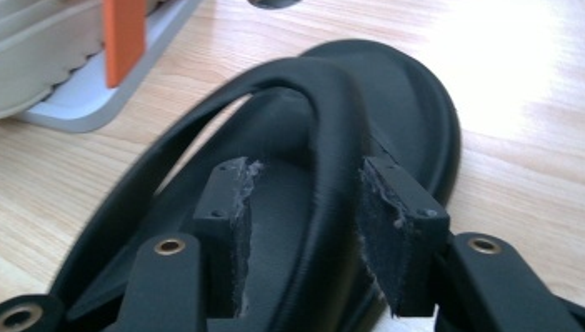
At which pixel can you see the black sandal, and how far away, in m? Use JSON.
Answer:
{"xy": [414, 109], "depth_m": 0.196}

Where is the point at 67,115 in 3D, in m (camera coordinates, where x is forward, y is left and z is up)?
(0.212, 0.136, 0.030)

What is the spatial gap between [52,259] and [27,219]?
33 mm

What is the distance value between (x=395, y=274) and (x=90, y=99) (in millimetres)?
213

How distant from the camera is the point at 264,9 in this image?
0.923 ft

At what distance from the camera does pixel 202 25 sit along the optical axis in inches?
10.79

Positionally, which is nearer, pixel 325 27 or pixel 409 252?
pixel 409 252

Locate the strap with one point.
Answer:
[324,109]

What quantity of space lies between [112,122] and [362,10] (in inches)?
7.54

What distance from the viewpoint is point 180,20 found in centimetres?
27.2

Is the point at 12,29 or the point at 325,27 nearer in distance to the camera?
the point at 12,29

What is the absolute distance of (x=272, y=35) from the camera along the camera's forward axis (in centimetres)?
26.0

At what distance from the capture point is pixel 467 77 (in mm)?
220

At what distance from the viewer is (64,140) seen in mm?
217

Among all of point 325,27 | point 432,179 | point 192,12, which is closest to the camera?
point 432,179

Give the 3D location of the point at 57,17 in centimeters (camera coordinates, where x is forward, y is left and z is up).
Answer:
(21.2, 14.3, 9.0)

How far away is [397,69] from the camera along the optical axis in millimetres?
214

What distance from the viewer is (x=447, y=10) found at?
260 millimetres

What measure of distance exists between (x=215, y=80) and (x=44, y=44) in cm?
10.3
